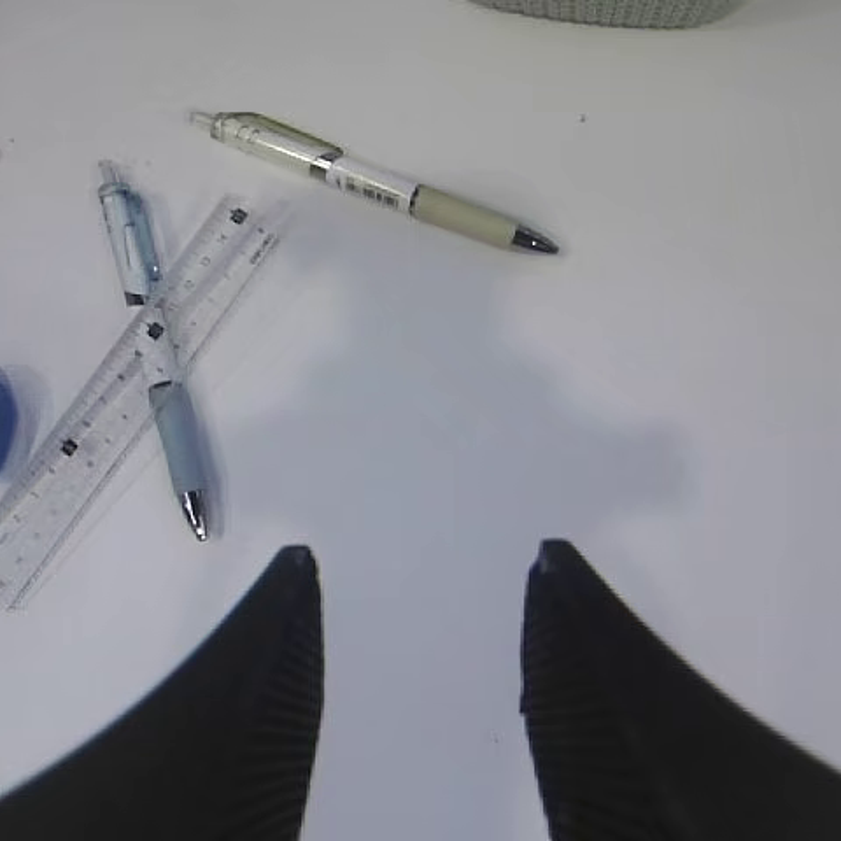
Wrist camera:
* **end effector tip to the ruler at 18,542 distance:** 0.22 m
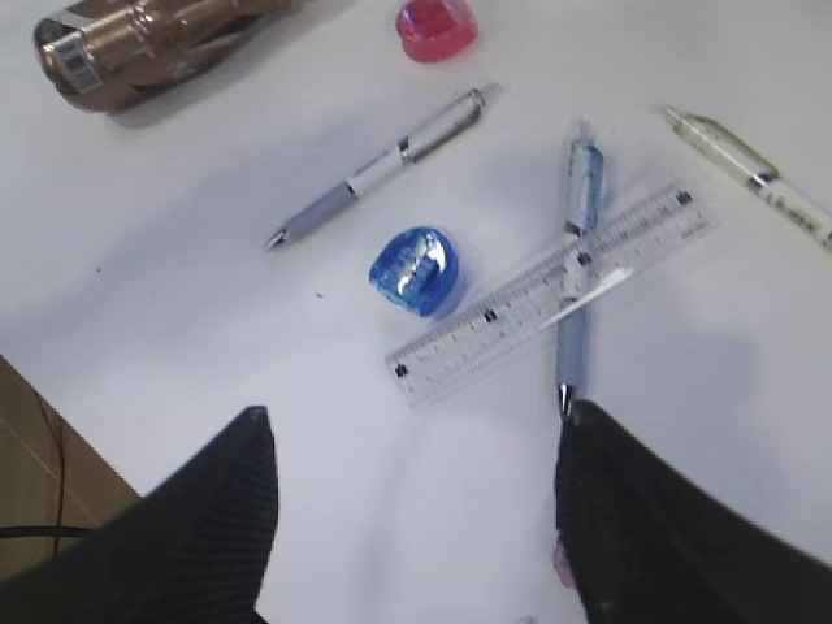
* **end effector tip to the silver pen at 463,111 distance:** 0.24 m
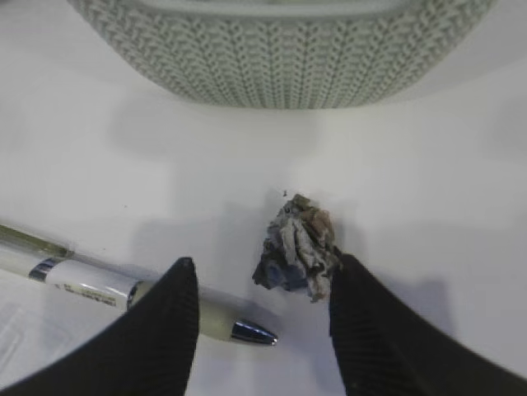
* **end effector tip to the silver pen distance:** 0.10 m
